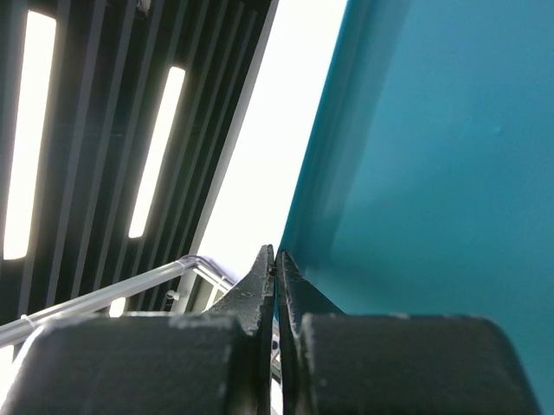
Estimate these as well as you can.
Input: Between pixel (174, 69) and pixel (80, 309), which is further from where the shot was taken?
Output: pixel (174, 69)
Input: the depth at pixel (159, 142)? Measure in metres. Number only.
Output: 2.25
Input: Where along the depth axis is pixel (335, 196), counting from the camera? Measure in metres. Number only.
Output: 0.14
